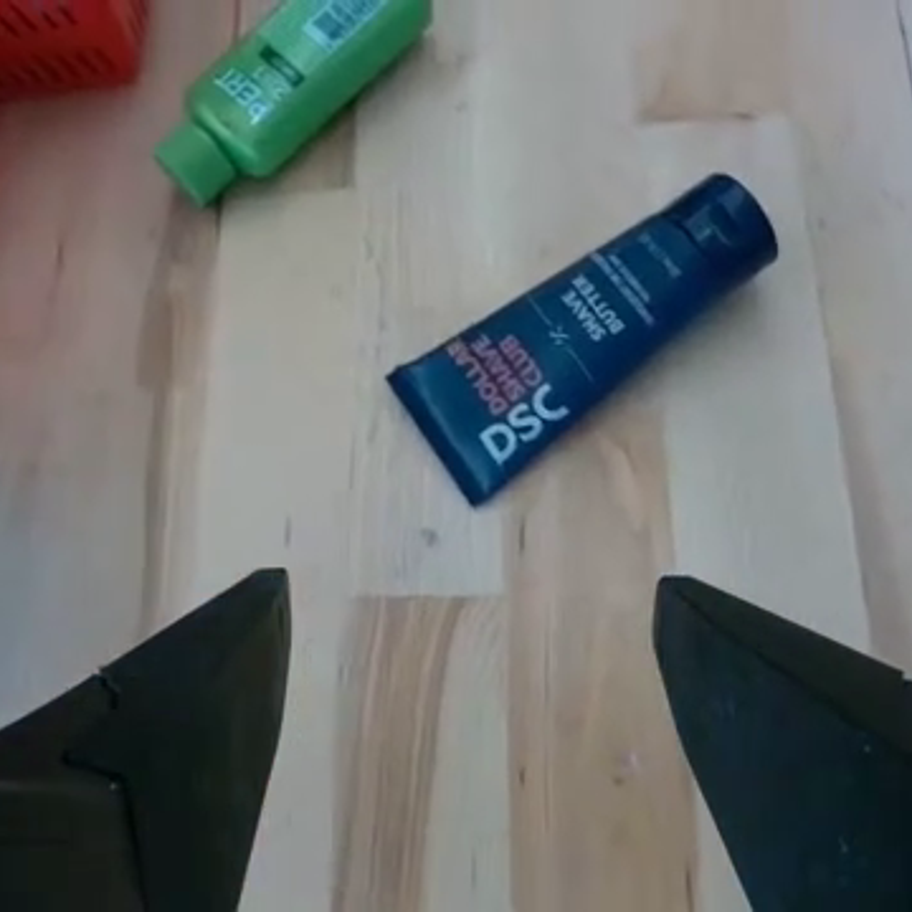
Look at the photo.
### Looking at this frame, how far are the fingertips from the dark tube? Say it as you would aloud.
twelve centimetres

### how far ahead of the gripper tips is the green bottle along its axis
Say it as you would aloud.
seventeen centimetres

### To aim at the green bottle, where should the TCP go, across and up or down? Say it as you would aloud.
left four centimetres, up eight centimetres

